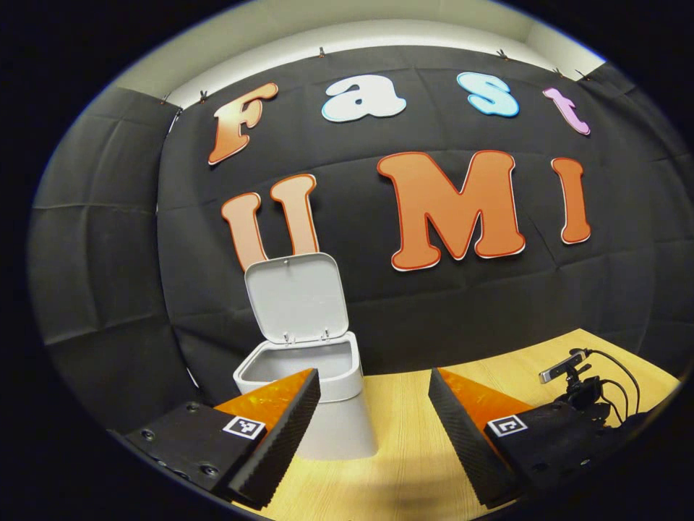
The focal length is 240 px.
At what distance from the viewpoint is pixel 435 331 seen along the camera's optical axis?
57.0 cm

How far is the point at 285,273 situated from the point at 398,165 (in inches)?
15.28

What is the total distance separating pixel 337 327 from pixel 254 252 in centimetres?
34.7

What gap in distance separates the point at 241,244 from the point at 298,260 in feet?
0.917

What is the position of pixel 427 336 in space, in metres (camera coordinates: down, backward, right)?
(0.237, -0.576, 0.218)

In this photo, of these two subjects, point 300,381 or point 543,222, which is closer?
point 300,381

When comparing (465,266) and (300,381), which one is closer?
(300,381)

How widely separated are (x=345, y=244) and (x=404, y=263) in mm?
154

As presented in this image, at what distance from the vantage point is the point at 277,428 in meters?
0.069

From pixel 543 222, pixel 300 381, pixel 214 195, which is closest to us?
pixel 300 381

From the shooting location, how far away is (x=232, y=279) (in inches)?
25.45

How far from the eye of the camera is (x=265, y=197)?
2.000ft

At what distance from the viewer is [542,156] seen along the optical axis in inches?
15.45

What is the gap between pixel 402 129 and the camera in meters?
0.505

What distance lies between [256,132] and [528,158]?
2.644ft

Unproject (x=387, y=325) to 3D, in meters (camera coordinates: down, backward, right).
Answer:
(0.197, -0.588, 0.105)

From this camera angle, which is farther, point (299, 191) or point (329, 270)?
point (299, 191)

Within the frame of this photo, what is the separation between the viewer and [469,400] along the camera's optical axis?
82 mm

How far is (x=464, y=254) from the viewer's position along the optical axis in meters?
0.513

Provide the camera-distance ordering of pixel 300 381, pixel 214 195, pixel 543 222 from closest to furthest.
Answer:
pixel 300 381 < pixel 543 222 < pixel 214 195

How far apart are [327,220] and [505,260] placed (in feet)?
1.566

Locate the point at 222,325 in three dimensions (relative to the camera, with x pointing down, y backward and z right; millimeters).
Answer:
(239, -657, -417)

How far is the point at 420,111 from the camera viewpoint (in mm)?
485
